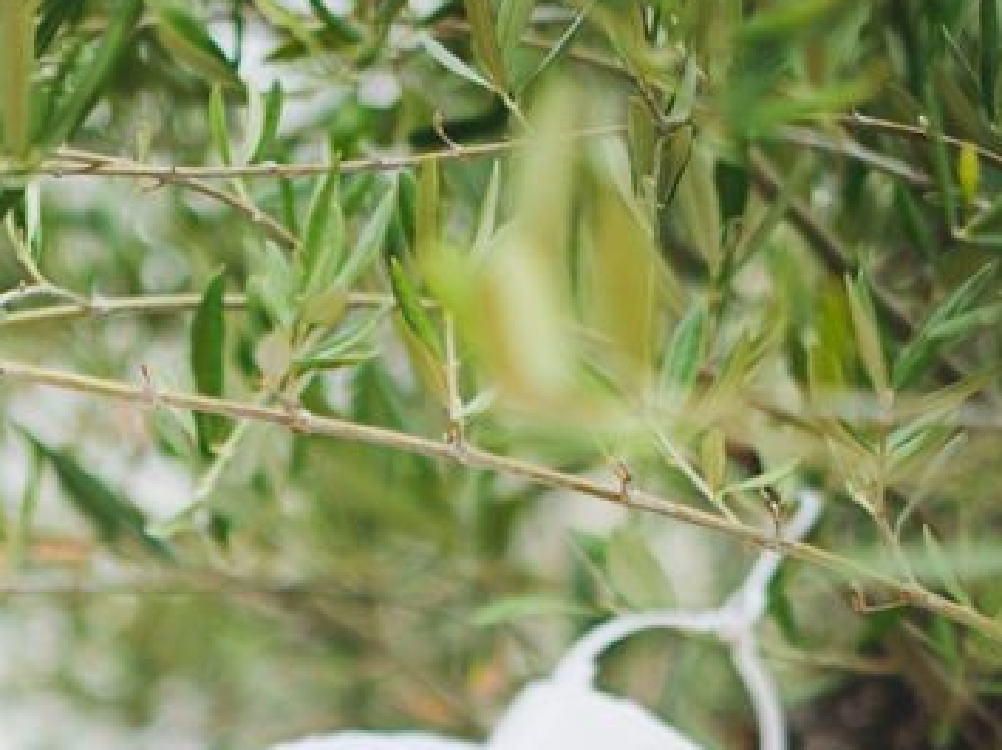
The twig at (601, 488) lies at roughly 52 centimeters from the camera.
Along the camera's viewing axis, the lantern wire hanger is 66 centimeters out.
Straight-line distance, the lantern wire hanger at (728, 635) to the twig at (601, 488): 15 centimeters.
